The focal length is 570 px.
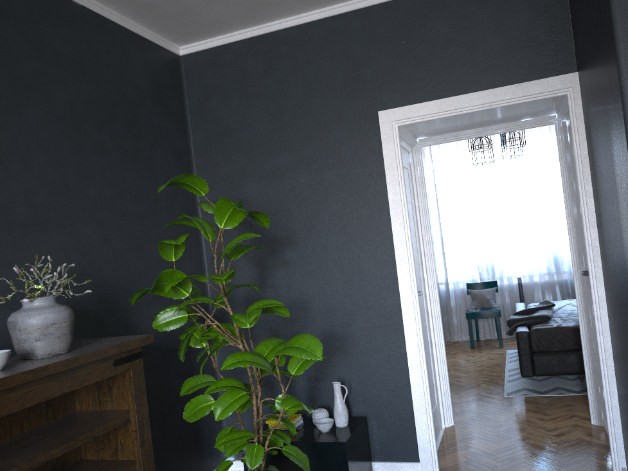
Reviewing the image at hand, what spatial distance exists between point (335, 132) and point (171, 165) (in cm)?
110

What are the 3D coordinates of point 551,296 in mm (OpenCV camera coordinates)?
(3111, 802, 7472)

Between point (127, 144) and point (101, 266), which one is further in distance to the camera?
point (127, 144)

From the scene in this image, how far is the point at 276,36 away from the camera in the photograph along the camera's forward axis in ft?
12.5

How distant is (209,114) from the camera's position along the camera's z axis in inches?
157

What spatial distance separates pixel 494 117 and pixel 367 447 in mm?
2355

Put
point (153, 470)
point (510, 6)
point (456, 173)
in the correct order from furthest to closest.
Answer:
point (456, 173) > point (510, 6) > point (153, 470)

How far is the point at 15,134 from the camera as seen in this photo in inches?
102

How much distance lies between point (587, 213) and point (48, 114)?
2.89 m

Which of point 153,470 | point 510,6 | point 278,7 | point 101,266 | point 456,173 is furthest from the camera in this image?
point 456,173

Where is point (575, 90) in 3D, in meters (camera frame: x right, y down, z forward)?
(1.45, -0.80, 3.19)

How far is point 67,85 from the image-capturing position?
2949mm

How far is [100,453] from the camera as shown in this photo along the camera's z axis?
2620 millimetres

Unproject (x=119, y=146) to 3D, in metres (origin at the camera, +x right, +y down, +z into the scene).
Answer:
(-1.12, -0.51, 3.29)

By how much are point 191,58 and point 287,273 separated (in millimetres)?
1658

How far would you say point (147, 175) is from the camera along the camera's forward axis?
351 cm

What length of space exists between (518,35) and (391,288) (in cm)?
166

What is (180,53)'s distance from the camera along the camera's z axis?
4046mm

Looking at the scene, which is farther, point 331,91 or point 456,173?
point 456,173

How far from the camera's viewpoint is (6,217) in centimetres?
249

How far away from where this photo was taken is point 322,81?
3712mm

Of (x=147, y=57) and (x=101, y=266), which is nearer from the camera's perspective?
(x=101, y=266)

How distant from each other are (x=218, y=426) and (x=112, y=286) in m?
1.41
